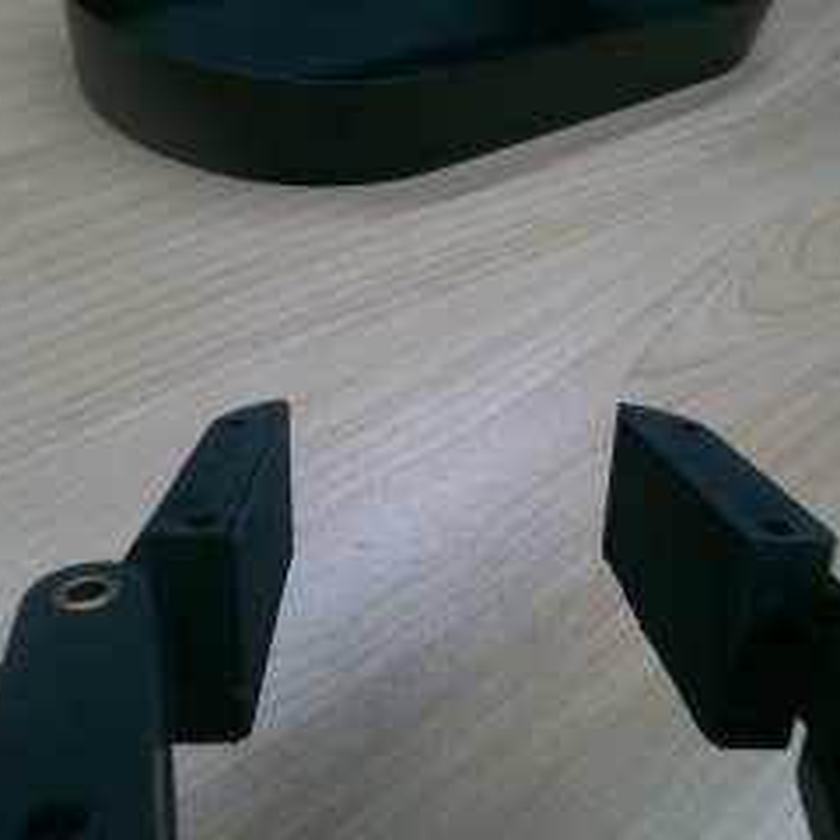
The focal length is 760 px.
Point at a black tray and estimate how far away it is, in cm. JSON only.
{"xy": [292, 92], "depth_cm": 20.0}
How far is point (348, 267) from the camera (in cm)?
20.0
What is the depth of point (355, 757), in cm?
12.2
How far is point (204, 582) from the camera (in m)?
0.073
